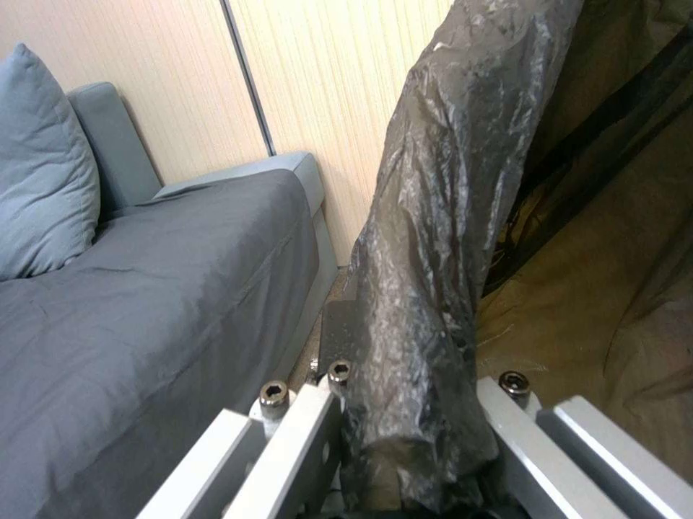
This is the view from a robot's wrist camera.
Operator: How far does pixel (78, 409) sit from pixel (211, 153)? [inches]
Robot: 27.0 inches.
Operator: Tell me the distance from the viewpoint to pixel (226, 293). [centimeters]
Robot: 54.6 centimeters.
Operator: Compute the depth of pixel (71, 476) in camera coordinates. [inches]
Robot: 13.7 inches.
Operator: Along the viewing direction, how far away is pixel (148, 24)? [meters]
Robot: 0.803 meters.
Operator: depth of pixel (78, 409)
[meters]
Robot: 0.382 meters.
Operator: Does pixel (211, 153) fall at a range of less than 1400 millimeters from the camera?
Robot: Yes.
